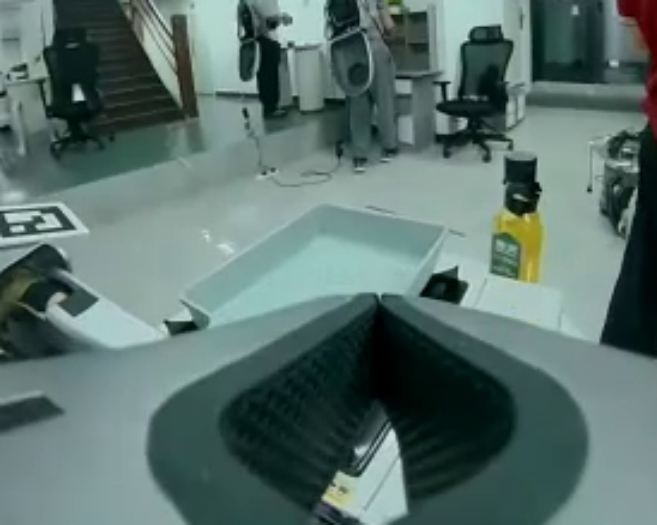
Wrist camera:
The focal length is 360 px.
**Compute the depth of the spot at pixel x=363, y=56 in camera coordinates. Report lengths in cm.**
About 225.2 cm from the camera.

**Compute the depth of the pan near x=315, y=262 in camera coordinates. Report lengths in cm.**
About 39.0 cm from the camera.

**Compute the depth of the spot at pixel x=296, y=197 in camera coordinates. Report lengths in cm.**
About 243.3 cm from the camera.

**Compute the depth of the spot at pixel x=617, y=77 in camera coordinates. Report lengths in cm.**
About 324.1 cm from the camera.

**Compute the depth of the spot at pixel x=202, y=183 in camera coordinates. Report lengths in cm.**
About 265.9 cm from the camera.

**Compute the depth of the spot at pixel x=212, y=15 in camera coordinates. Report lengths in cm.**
About 447.3 cm from the camera.

